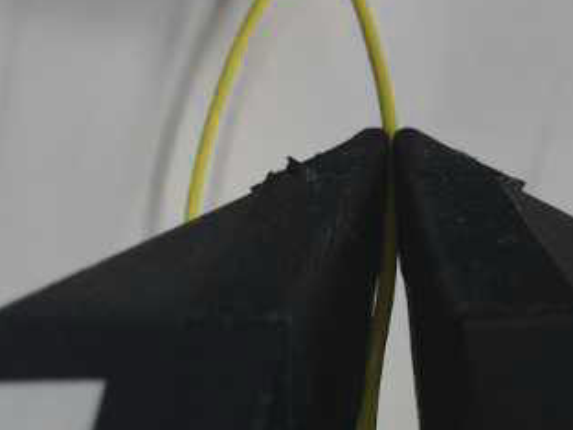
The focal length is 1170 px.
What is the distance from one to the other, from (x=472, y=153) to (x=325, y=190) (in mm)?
107

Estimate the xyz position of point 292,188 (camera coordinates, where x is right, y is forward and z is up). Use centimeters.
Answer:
(0.1, 12.0, 0.3)

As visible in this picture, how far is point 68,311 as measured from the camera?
0.261 ft

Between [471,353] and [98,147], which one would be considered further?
[98,147]

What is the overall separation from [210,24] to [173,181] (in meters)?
0.031

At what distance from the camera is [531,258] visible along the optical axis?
9.5cm

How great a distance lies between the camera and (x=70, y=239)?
8.91 inches

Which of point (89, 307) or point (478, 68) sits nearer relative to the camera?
point (89, 307)

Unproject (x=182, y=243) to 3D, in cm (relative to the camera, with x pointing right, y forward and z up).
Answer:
(-0.9, 9.9, -0.2)

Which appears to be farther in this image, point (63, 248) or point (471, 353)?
point (63, 248)

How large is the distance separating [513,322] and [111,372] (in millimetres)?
26

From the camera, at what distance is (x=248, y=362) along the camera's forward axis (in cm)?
7.3

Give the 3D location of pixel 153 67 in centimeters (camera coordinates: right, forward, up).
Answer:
(-2.5, 21.7, 2.7)

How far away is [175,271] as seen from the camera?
0.090 meters

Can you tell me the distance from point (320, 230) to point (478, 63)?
0.400 feet

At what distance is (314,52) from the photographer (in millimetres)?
217

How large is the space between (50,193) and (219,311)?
150 mm

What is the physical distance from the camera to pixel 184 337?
0.248ft

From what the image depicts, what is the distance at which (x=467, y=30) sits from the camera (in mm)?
216

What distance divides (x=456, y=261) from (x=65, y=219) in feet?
0.463

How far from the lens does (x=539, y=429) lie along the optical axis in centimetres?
6.9
